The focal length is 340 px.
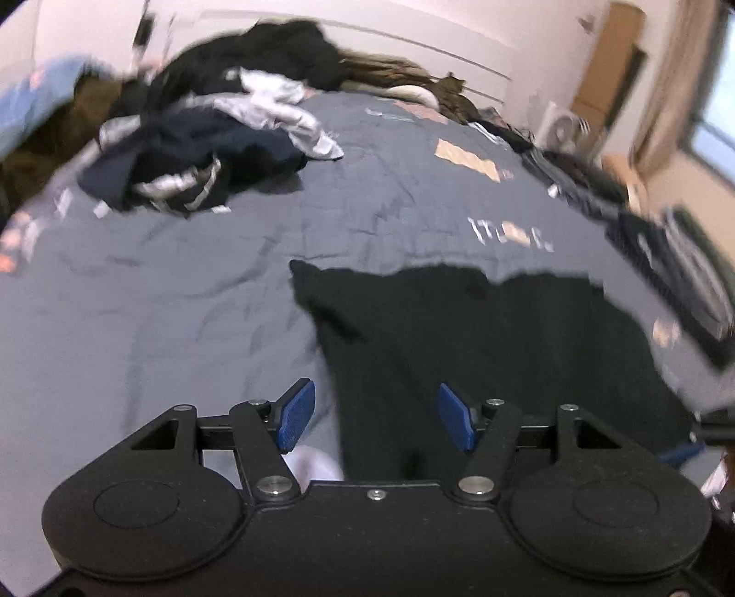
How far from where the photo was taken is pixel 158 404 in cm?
19.7

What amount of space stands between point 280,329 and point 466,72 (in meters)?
1.862

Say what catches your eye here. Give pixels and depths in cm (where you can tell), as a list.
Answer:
- grey quilted bed cover [183,298]: 27.0 cm
- pale wall [509,17]
- large black cloth garment [482,349]: 32.0 cm

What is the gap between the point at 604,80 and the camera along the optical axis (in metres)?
1.413

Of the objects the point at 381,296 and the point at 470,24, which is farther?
the point at 470,24

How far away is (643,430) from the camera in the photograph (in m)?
0.282

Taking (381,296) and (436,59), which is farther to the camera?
(436,59)

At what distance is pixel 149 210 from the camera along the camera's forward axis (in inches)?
13.45

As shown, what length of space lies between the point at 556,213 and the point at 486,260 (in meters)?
0.434

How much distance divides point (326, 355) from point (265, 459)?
0.190 m

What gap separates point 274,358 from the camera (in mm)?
254

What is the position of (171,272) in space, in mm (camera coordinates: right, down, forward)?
(-197, -30, 287)

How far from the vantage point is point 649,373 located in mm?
365

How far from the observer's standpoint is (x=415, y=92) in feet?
4.236

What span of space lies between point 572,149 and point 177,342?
2.251m

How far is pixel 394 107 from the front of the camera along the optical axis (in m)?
1.112

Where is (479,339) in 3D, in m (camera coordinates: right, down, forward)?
(0.101, 0.035, 0.329)

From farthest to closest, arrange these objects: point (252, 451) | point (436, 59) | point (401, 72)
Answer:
point (436, 59), point (401, 72), point (252, 451)
